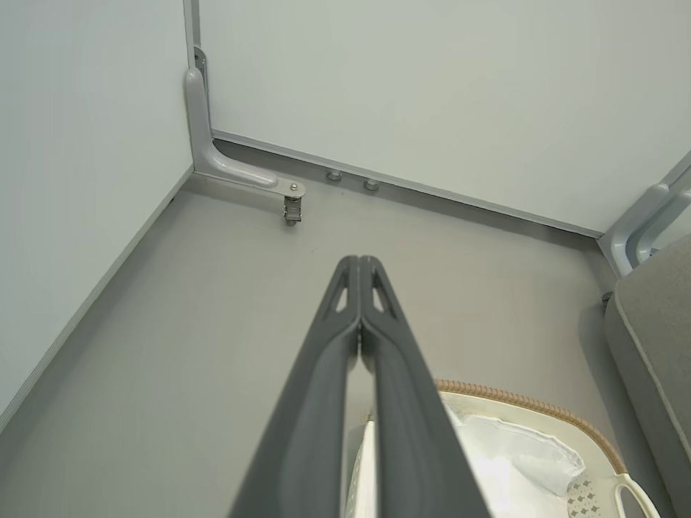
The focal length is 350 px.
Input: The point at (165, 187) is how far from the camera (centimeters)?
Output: 56.1 cm
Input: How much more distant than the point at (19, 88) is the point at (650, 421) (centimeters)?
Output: 25.3 cm
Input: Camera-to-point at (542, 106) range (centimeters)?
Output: 61.9 cm
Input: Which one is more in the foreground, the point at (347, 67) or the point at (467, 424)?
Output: the point at (467, 424)
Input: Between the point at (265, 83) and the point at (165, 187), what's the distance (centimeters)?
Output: 26.7 cm
